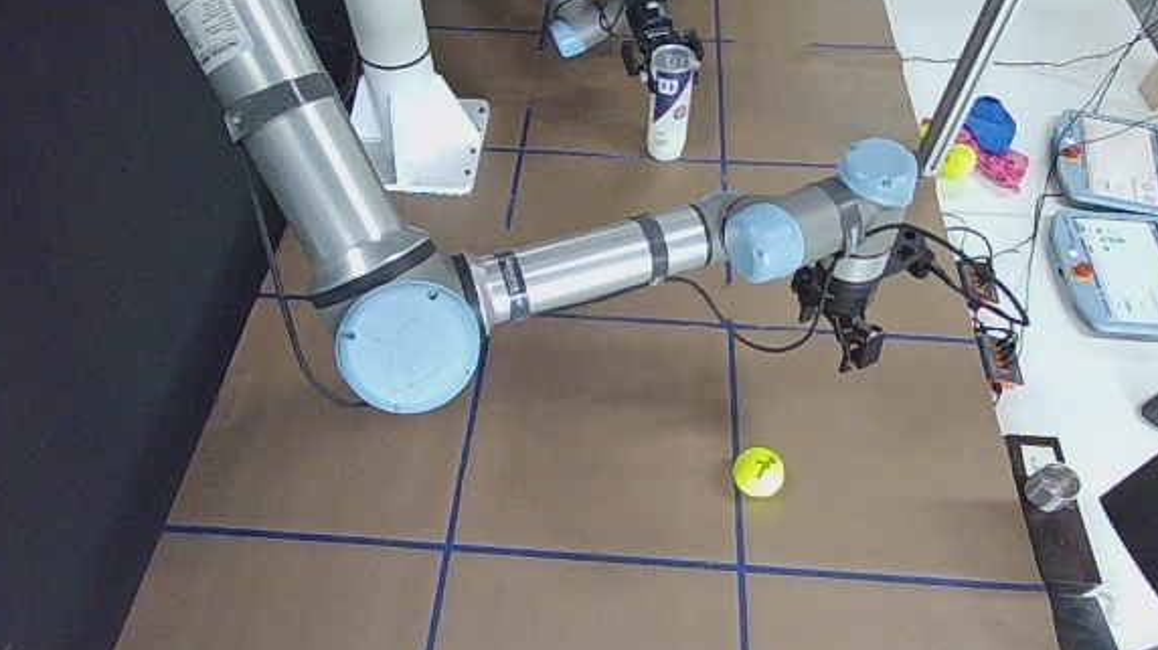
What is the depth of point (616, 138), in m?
1.51
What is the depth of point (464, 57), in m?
1.66
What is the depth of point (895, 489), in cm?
107.3
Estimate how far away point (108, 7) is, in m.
0.94
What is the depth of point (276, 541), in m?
1.03
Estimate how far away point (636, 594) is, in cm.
98.8
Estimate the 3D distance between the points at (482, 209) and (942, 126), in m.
0.85
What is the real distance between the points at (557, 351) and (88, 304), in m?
0.65
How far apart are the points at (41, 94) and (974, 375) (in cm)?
131.8
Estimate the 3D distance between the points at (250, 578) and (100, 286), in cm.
43.4
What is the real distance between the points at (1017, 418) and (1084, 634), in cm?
36.1
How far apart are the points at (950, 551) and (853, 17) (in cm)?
129.1
